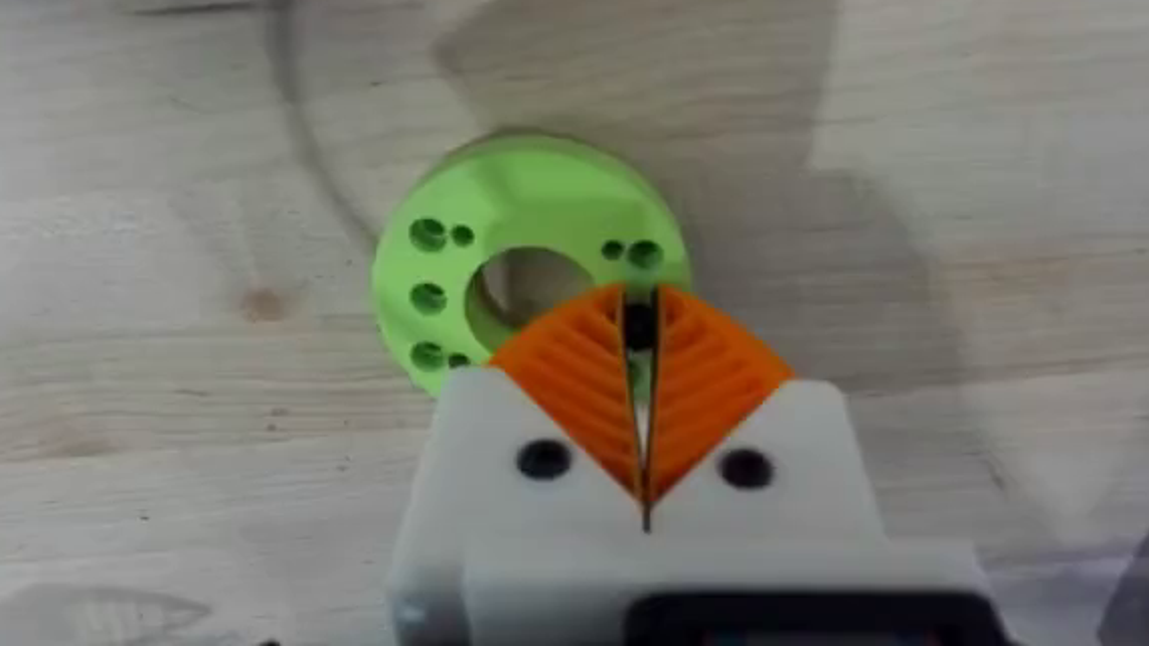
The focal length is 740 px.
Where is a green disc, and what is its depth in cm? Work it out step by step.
Location: (526, 192)
Edges: (375, 302), (651, 185)
Apparent span = √((651 - 375)² + (302 - 185)²) = 300 px
Actual span ≈ 8.5 cm
Depth = focal length × actual span / apparent span = 740 × 8.5 / 300 = 21.0 cm
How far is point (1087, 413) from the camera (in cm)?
24.8
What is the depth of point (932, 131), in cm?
20.3
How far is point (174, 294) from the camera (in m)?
0.22
